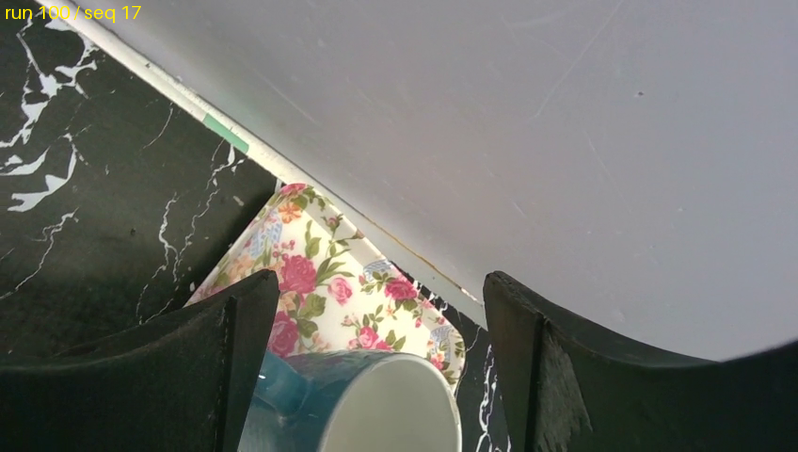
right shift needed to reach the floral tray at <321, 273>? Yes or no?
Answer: no
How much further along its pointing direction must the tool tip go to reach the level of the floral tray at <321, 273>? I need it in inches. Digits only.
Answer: 2.7
